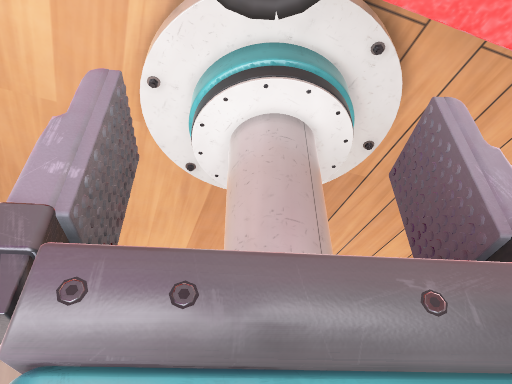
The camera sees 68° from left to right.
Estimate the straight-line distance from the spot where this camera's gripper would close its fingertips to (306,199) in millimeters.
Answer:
451

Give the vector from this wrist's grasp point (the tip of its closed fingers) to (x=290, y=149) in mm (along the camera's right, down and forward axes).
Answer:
(51, -49, 500)

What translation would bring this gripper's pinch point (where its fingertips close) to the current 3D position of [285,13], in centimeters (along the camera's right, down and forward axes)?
(0.5, -4.7, 1.7)

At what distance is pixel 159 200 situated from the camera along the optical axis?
3.631ft

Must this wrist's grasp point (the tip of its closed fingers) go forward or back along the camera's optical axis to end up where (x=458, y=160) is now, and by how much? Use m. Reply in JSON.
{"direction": "back", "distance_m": 0.026}

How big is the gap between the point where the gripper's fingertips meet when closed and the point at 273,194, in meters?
0.44

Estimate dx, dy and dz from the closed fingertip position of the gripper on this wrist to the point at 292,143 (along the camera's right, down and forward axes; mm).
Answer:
(55, -60, 511)

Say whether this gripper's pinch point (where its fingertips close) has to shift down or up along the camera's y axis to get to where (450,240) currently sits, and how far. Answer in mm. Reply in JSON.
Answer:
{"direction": "down", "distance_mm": 35}

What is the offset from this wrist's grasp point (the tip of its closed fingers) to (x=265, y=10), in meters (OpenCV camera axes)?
(-0.003, -0.048, 0.015)

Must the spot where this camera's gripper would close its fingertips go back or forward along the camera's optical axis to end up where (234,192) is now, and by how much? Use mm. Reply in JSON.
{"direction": "forward", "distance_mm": 482}

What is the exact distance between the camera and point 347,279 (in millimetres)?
67

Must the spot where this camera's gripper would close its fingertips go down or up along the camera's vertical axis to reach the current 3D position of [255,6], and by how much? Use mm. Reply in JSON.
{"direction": "up", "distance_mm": 49}

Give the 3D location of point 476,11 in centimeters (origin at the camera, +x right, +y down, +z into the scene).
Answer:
(9.2, -7.5, 15.8)

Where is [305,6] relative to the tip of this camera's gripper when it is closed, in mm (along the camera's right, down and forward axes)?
(13, -49, 15)

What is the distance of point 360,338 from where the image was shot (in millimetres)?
61

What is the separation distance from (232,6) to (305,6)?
0.091ft

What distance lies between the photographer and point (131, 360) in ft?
0.18

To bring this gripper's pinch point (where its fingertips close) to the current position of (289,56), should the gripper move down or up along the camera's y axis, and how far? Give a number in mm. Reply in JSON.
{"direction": "up", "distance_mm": 211}
